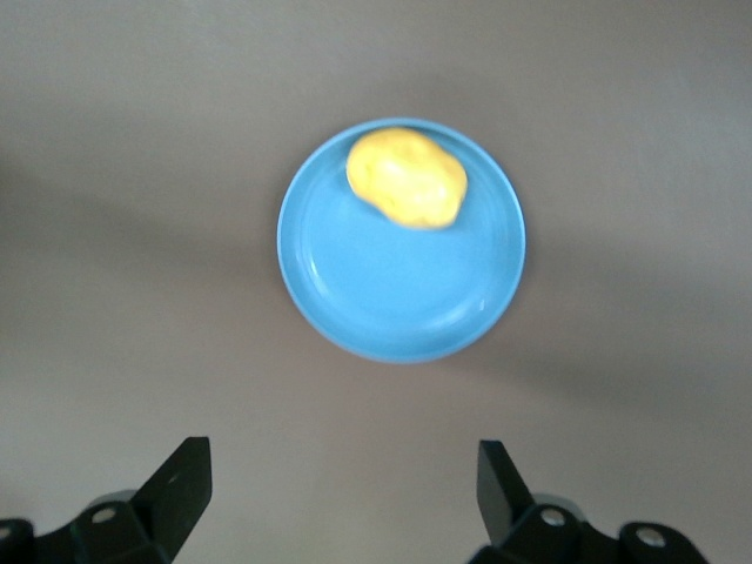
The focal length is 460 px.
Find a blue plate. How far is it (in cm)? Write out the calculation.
Location: (397, 294)
Endpoints: (277, 240), (524, 240)
Apparent span = 524 − 277 = 247 px
Real span ≈ 19.9 cm
Distance = focal length × real span / apparent span = 460 × 19.9 / 247 = 37.1 cm
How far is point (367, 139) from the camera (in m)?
0.321
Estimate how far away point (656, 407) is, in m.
0.407
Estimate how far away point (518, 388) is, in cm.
41.6
